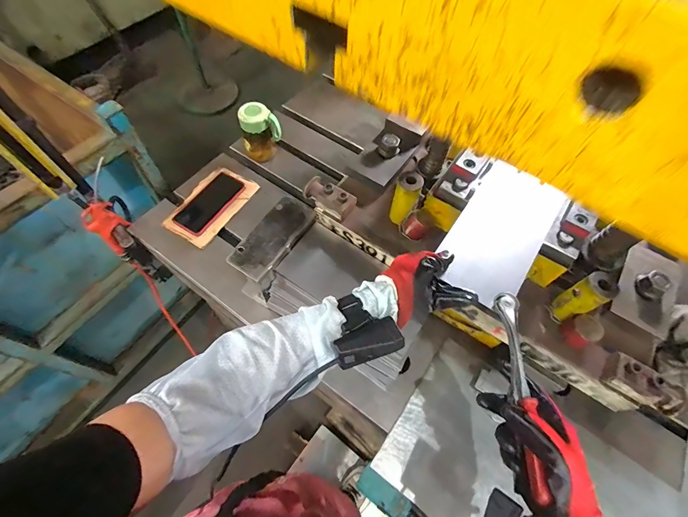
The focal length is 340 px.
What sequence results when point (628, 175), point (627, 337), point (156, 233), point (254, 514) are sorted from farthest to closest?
1. point (156, 233)
2. point (627, 337)
3. point (254, 514)
4. point (628, 175)

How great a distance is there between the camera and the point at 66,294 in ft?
3.438

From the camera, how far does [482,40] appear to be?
15.3cm

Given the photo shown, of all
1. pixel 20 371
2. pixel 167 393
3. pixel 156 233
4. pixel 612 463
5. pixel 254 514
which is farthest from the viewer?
pixel 20 371

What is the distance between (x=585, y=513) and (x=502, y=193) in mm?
412

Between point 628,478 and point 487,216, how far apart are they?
499 millimetres

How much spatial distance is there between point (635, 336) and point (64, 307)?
55.22 inches

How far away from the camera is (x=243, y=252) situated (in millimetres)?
585

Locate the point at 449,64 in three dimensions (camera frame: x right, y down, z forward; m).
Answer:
(0.052, -0.095, 0.170)

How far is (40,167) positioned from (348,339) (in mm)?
654

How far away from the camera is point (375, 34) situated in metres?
0.182

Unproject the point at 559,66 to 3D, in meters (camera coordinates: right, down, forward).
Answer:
(0.089, -0.080, 0.143)

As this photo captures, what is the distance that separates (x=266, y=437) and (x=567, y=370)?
1124mm

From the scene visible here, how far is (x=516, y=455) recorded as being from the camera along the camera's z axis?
350mm

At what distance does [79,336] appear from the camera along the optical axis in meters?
1.228

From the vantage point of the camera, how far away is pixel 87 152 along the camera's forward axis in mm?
844

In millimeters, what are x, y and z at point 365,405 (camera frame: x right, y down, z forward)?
(37, 255, 597)

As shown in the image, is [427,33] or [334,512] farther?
[334,512]

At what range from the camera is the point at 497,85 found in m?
0.163

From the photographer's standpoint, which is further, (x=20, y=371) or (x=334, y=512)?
(x=20, y=371)

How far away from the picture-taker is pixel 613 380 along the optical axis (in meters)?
0.476

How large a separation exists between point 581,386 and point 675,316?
0.942ft

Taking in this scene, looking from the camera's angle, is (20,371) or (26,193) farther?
(20,371)
